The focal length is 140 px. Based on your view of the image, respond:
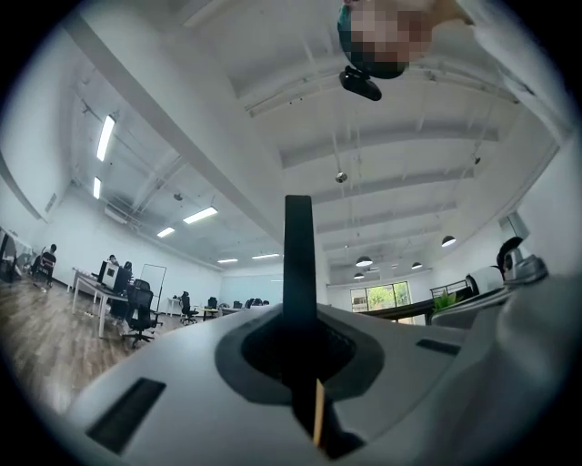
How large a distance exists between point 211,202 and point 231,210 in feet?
2.06

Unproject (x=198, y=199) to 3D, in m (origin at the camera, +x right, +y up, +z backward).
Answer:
(-2.572, 0.894, -3.306)

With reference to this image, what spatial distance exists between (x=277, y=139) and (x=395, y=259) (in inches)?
286.68

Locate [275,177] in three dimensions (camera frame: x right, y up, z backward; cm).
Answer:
(-29.4, 94.1, -227.2)

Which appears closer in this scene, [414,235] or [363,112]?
[363,112]

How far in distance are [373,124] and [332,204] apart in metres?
2.32

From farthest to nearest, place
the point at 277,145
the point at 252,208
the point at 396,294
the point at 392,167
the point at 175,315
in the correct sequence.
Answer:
the point at 396,294 > the point at 175,315 > the point at 392,167 > the point at 277,145 > the point at 252,208

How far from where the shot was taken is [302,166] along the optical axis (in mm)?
2649

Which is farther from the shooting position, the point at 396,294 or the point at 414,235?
the point at 396,294

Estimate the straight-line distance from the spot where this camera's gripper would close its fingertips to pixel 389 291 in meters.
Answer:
7.63

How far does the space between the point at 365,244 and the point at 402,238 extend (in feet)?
5.26

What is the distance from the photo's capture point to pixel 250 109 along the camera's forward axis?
1537 millimetres

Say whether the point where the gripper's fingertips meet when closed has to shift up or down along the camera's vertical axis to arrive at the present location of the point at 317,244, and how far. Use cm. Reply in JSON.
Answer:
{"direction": "down", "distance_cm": 41.0}

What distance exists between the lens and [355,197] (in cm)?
358.7

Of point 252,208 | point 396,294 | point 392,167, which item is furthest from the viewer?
point 396,294

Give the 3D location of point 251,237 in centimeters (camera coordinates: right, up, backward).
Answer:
(-156.2, -19.0, -514.7)

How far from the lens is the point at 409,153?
87.46 inches

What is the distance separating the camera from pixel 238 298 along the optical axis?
5432 millimetres

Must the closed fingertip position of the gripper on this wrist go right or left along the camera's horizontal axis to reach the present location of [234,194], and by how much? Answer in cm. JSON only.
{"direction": "left", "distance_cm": 64.0}

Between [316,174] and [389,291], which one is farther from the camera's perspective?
[389,291]

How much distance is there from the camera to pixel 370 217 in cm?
434.8

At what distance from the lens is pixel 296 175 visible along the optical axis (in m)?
2.96

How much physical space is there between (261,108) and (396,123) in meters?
2.34

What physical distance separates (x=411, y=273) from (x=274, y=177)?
758.9 cm

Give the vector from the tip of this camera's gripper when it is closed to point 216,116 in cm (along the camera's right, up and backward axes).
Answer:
(-80.2, 128.2, -97.0)

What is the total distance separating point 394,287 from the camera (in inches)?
216.08

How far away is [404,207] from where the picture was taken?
3763 millimetres
